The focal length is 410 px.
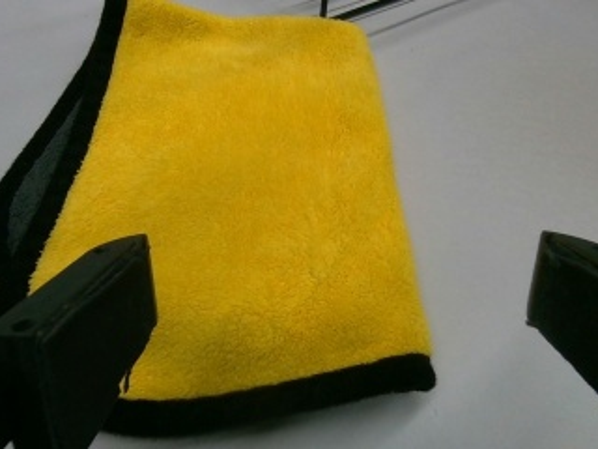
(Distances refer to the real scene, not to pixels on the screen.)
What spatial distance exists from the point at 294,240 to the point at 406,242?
4.8 cm

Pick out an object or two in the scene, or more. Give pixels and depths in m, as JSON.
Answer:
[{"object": "yellow cloth", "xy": [249, 204], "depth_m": 0.178}]

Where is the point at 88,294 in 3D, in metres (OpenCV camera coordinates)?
(-0.035, 0.012, 0.068)

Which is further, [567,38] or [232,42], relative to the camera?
[567,38]

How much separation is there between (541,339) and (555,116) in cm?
14.8

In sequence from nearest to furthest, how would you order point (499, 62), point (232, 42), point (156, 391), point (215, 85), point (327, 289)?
point (156, 391)
point (327, 289)
point (215, 85)
point (232, 42)
point (499, 62)

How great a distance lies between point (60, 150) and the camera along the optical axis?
0.614 feet

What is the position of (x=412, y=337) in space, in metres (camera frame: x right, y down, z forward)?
(0.042, 0.042, 0.149)

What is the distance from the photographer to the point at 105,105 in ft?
0.667

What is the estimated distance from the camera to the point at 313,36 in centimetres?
25.2

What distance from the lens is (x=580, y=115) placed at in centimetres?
24.0

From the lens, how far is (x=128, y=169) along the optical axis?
17.9 cm

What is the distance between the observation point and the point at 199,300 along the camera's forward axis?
150mm

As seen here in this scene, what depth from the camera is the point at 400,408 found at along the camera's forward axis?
0.442 feet

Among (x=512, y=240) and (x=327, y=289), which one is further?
(x=512, y=240)

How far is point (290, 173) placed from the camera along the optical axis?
191 mm

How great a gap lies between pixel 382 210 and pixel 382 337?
0.196 ft

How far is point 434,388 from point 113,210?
142mm
